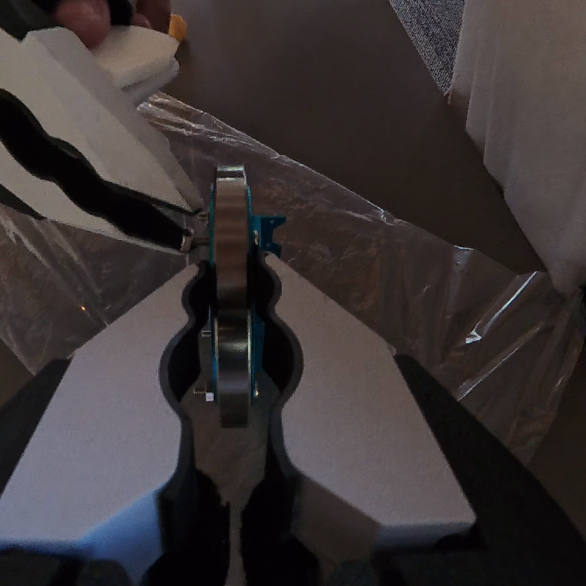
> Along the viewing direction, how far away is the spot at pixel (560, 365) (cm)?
21.1 cm
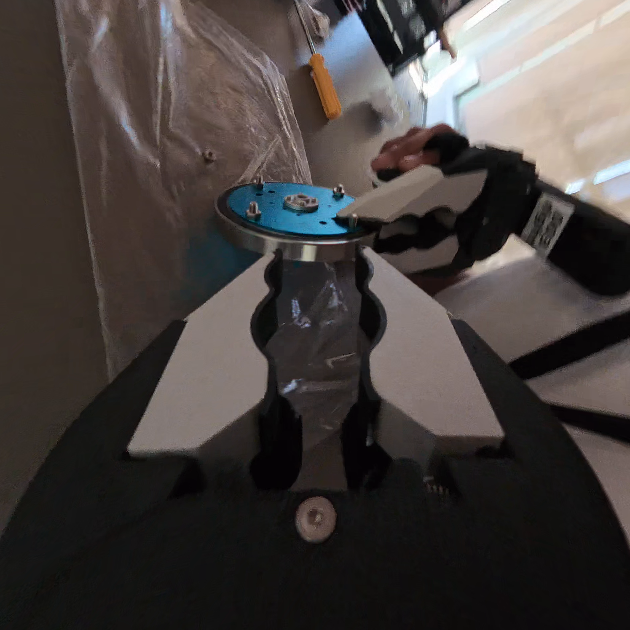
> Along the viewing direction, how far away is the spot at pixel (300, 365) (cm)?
22.2 cm
